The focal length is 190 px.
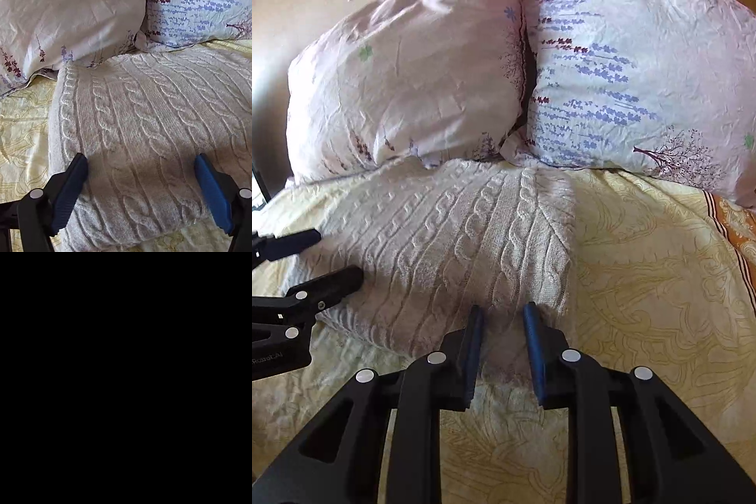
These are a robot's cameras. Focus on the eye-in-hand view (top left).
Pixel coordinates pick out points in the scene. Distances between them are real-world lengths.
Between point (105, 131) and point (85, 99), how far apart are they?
0.142ft

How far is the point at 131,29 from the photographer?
0.280 metres

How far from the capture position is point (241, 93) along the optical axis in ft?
0.465

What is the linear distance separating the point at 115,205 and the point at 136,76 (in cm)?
13.3

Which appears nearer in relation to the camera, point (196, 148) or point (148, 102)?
point (196, 148)

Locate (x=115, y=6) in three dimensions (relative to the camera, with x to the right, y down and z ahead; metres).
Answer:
(-0.019, -0.181, 0.239)

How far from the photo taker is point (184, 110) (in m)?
0.137

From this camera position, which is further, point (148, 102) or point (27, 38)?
point (27, 38)

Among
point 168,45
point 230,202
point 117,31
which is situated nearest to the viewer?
point 230,202

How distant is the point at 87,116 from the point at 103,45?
0.577 ft

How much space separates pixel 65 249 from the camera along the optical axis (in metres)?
0.093

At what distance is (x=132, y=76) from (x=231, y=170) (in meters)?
0.133

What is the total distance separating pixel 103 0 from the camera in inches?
8.94

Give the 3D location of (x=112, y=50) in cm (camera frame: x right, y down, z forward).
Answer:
(-2.4, -12.5, 28.8)

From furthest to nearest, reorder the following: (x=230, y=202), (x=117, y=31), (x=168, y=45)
(x=168, y=45)
(x=117, y=31)
(x=230, y=202)

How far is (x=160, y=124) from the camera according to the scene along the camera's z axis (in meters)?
0.128

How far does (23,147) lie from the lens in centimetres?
20.2

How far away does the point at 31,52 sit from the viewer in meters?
0.232

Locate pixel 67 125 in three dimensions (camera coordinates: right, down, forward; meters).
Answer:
(-0.045, 0.000, 0.137)

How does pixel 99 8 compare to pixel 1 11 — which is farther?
pixel 99 8

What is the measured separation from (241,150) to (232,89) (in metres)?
0.063

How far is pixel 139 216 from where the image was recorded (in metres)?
0.096

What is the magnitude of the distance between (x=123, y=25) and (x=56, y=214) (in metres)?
0.278
